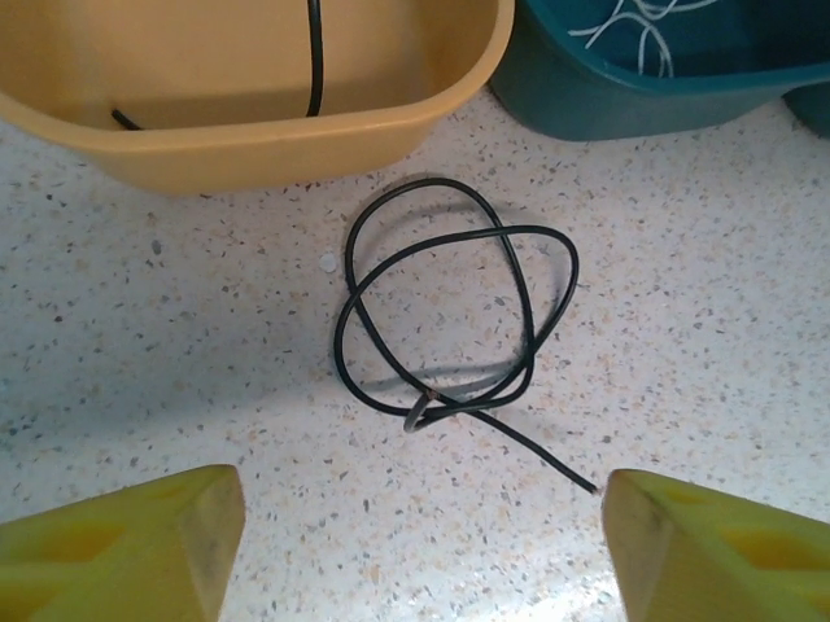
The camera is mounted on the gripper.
[INFO] offset to the yellow bin at x=212, y=74, gripper frame (cm): 8.5 left, 6.6 up, 15.1 forward
[INFO] the teal plastic bin at x=742, y=52 sideways distance from gripper (cm): 15.8 right
[INFO] camera range to the teal plastic bin at x=742, y=52 (cm): 24.8
